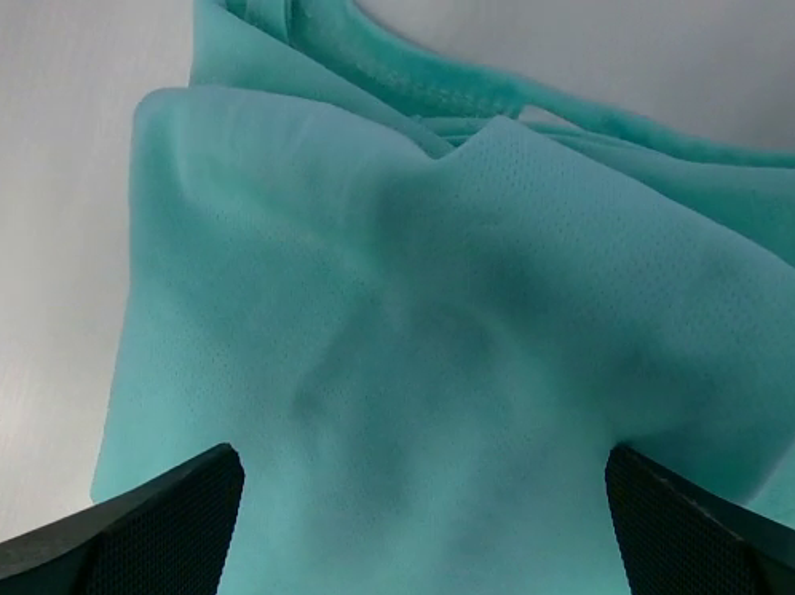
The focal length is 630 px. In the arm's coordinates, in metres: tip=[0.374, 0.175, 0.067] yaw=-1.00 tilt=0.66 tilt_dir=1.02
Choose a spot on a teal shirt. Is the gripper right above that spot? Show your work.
Teal shirt: pixel (423, 295)
Going straight down, the gripper lands at: (431, 444)
Error right in the image: about 0.000 m
Error up in the image: about 0.038 m
Image right, in the arm's axes = (cos(yaw), sin(yaw)) = (cos(-1.00), sin(-1.00)) = (0.540, -0.841)
Image up, in the arm's axes = (-sin(yaw), cos(yaw)) = (0.841, 0.540)
Move = error right * image right + error up * image up = 0.000 * (0.540, -0.841) + 0.038 * (0.841, 0.540) = (0.032, 0.021) m
Goal = tip + move = (0.374, 0.175) + (0.032, 0.021) = (0.406, 0.196) m
Distance to move = sqrt(0.032^2 + 0.021^2) = 0.038 m
Lined up (within 0.02 m)? 0.038 >= 0.02, so no
